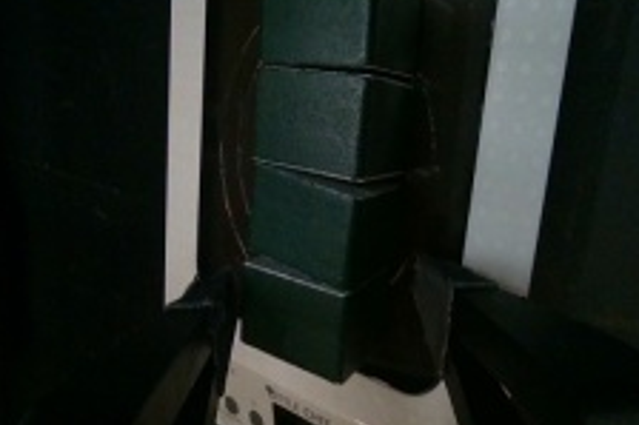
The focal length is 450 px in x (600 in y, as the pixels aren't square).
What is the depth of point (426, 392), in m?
0.153
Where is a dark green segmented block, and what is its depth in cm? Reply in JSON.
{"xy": [340, 9], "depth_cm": 12.3}
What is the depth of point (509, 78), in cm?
13.2
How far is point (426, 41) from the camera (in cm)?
14.6
